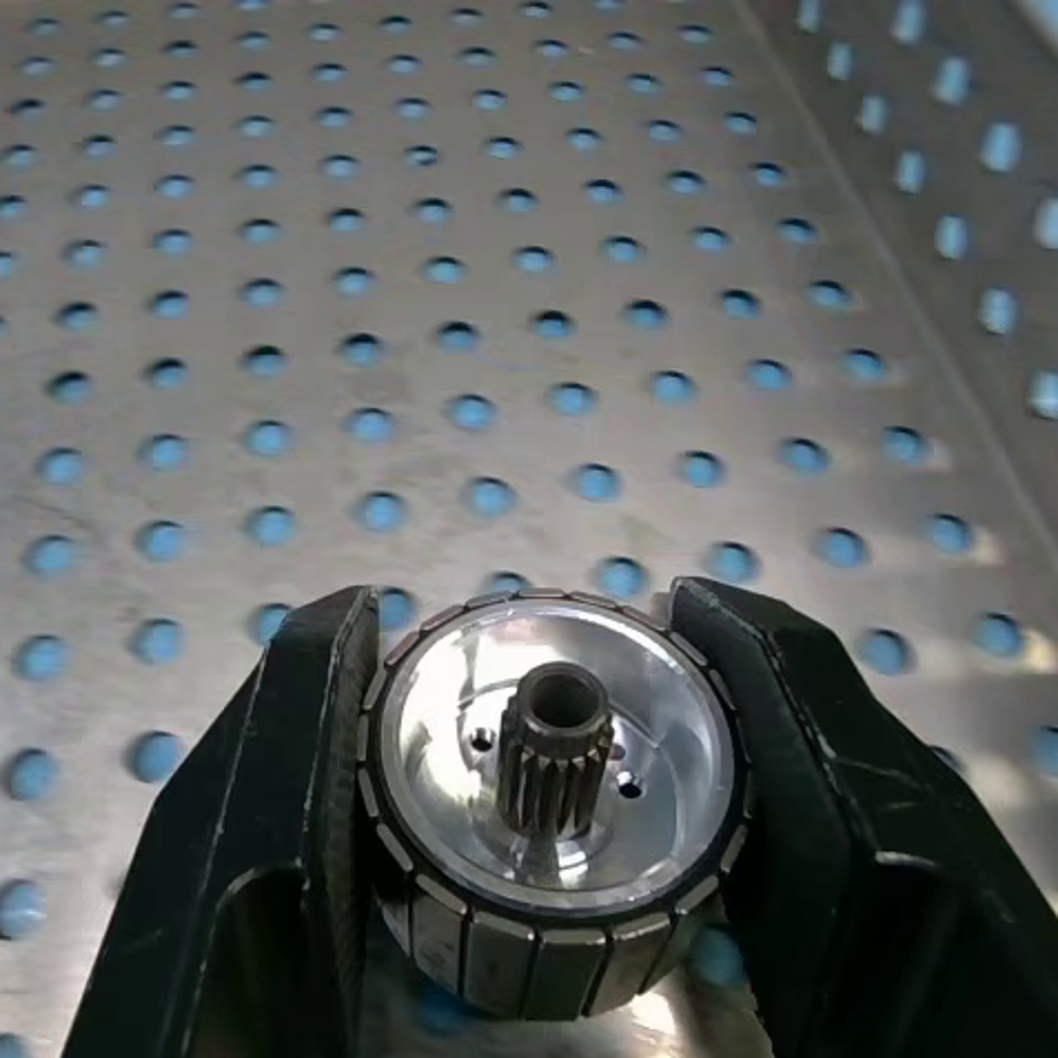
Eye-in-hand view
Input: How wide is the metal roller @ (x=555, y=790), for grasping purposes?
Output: I'd put it at 3.3 cm.
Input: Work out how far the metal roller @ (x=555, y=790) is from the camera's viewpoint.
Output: The metal roller @ (x=555, y=790) sits about 7.4 cm away.
